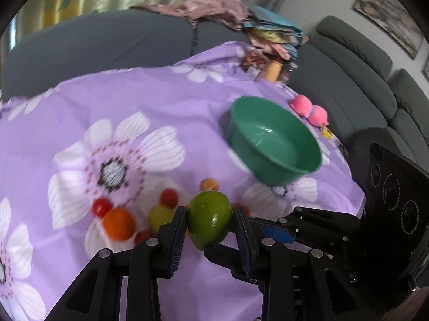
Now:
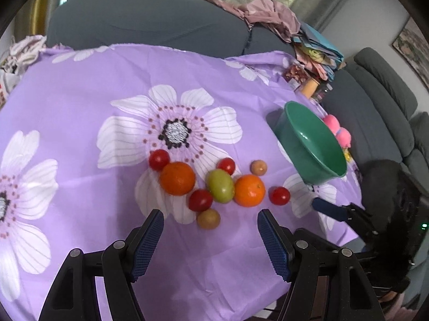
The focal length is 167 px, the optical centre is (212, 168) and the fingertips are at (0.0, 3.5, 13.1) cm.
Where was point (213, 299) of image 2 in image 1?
out of view
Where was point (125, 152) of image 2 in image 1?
[71, 209]
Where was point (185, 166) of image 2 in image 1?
[124, 210]
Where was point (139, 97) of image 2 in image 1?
[77, 145]
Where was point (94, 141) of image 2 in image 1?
[46, 202]
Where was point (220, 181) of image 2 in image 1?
[158, 219]
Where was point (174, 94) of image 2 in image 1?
[110, 129]
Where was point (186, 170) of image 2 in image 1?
[124, 214]
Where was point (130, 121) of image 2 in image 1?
[70, 174]
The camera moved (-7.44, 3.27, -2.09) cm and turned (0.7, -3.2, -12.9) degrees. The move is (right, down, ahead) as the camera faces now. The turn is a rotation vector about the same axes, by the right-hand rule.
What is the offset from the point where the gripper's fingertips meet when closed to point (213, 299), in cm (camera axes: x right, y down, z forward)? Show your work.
Match in image 1: out of view, so can't triangulate
Depth: about 12.7 cm
Right of the camera: about 0.1 cm
Down from the camera: about 13.0 cm
From the fingertips = (right, down, depth) - fingertips = (0.1, 13.0, 12.7) - (0.0, 3.5, 13.1) = (0.1, 9.5, -0.4) cm
Is that point where the fingertips would close? no
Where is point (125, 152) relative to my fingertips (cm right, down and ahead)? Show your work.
Match in image 1: (71, 209)
Lens distortion: too large to triangulate
Depth: about 18.0 cm
Right of the camera: about -10.4 cm
Down from the camera: about -1.9 cm
From the fingertips = (right, down, depth) - fingertips = (-10.4, -1.9, 18.0) - (0.0, 3.5, 13.1) = (-10.4, -5.4, 4.9) cm
Is that point where the fingertips would close? no
